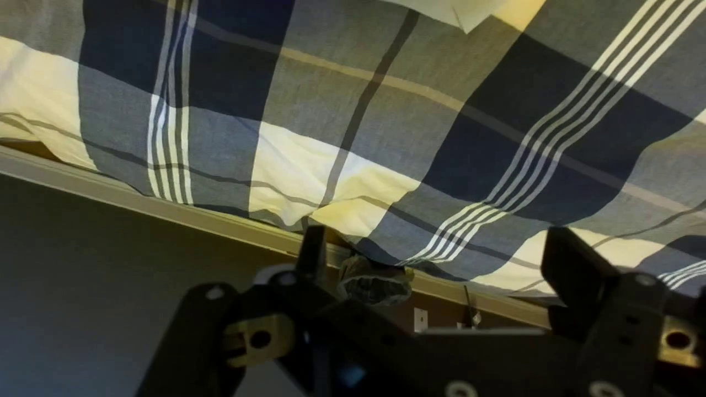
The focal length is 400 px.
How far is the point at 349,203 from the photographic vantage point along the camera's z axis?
426 millimetres

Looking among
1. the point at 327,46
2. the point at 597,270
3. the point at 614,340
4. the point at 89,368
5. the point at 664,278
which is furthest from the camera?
the point at 89,368

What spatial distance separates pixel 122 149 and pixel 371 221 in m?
0.256

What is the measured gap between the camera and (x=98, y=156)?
0.395 metres

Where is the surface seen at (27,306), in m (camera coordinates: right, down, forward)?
(-0.906, 0.294, 1.118)

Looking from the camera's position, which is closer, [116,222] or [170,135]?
[170,135]

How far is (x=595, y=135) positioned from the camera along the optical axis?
1.104ft

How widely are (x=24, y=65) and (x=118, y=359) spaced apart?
0.999 metres

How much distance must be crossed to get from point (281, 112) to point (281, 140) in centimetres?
3.1

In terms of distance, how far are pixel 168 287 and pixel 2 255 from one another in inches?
17.89

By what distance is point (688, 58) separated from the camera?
0.288m

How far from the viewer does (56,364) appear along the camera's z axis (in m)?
1.081

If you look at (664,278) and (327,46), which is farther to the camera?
(664,278)

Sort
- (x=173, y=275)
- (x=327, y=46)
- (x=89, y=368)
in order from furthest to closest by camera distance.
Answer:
(x=173, y=275) > (x=89, y=368) > (x=327, y=46)

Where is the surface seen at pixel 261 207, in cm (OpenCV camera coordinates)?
(-10.6, 0.8, 45.5)

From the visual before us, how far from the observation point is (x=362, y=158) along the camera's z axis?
376mm

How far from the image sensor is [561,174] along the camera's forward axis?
365 mm

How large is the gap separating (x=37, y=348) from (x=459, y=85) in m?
1.317

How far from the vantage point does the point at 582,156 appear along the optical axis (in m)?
0.351

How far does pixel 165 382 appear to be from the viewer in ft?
0.259

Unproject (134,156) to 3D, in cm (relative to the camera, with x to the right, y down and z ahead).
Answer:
(-21.2, -4.1, 38.7)

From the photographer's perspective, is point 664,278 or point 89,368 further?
point 89,368

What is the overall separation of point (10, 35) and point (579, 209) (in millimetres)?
512
